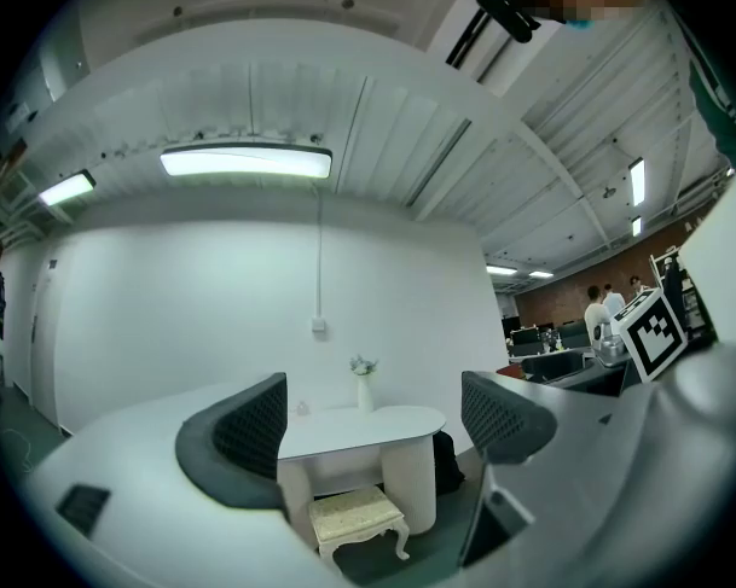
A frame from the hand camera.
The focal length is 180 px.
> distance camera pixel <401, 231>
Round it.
177 centimetres
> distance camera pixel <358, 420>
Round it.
91 centimetres
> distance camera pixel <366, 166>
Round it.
139 centimetres
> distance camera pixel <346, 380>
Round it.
122 centimetres
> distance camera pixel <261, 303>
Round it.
120 centimetres
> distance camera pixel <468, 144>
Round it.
107 centimetres
